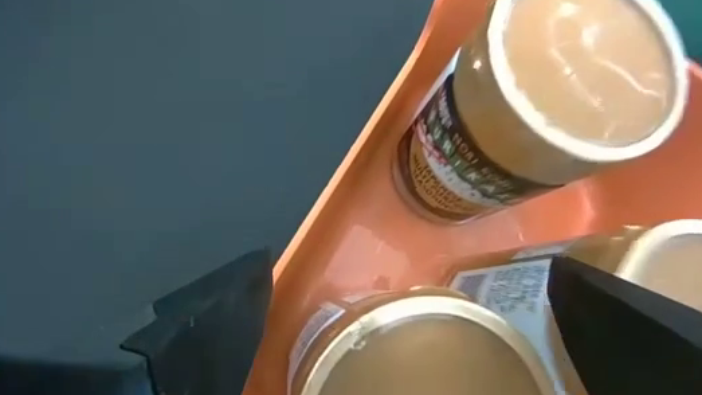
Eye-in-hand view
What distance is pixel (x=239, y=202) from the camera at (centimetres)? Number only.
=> 21
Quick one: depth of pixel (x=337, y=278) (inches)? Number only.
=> 8
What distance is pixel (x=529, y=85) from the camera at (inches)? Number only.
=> 4
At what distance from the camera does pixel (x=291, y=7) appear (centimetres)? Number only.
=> 23
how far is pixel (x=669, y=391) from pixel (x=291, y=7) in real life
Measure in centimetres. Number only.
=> 23
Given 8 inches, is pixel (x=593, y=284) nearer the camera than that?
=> Yep.
